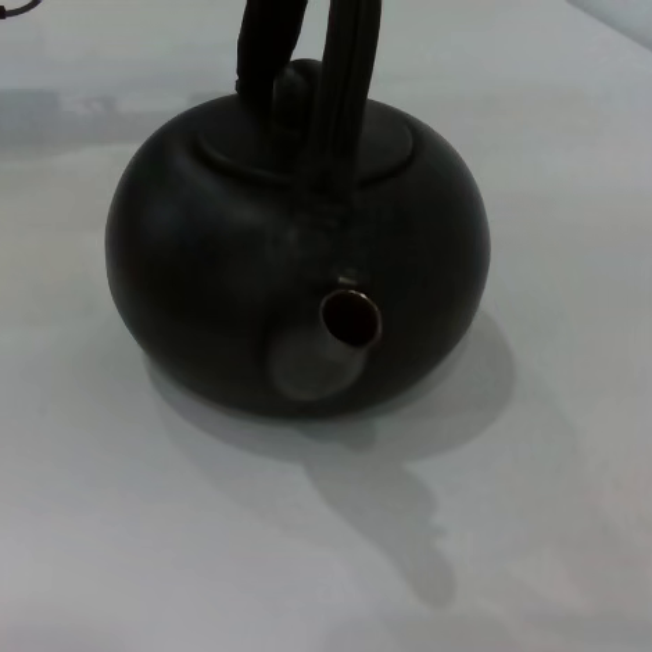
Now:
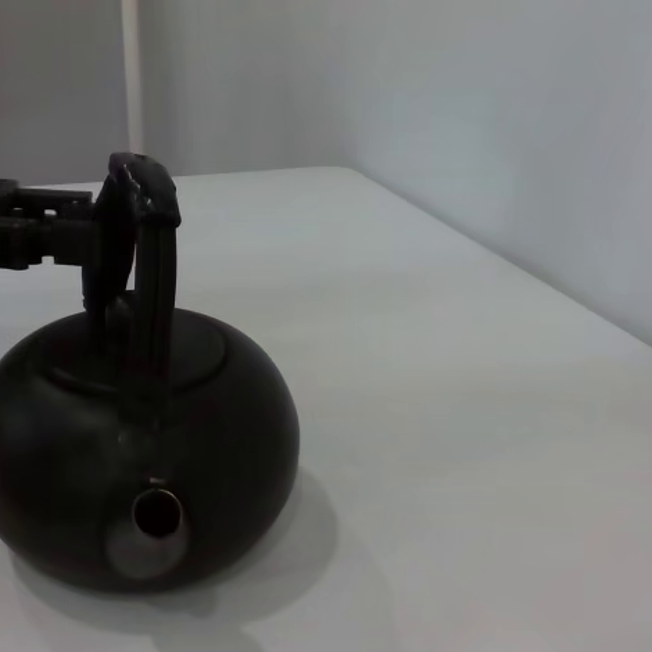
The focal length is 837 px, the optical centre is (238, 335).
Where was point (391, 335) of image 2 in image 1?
[572, 161]
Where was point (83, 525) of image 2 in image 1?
[240, 333]
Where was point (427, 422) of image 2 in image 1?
[619, 260]
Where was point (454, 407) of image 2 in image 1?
[651, 245]
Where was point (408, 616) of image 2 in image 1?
[603, 472]
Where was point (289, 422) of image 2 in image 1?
[482, 237]
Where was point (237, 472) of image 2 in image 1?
[423, 288]
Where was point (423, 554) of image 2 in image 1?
[619, 405]
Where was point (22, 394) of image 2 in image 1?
[172, 180]
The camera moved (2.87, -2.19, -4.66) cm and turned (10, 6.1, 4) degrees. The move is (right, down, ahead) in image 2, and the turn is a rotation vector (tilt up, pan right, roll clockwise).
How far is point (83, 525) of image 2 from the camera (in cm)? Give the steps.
Match in image 1: (240, 333)
Lens distortion: small
Corrected for the turn = (240, 333) rotated by (-10, -6.1, -4) degrees = (155, 484)
Shift in x = 155 - 83 = 72 px
Pixels from centre = 155 - 238 = -83 px
Depth = (focal length * move right - pixels from centre * move ahead) / shift = (837 * 2.87 - (-83) * (-4.66)) / 72 = (2402.19 - 386.78) / 72 = 2015.41 / 72 = 28.0 cm
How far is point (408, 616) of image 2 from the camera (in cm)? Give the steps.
Match in image 1: (603, 472)
Lens distortion: small
Corrected for the turn = (603, 472) rotated by (-10, -6.1, -4) degrees = (527, 596)
Shift in x = 527 - 408 = 119 px
Pixels from centre = 527 - 238 = 289 px
Depth = (focal length * move right - pixels from centre * move ahead) / shift = (837 * 2.87 - 289 * (-4.66)) / 119 = (2402.19 - (-1346.74)) / 119 = 3748.93 / 119 = 31.5 cm
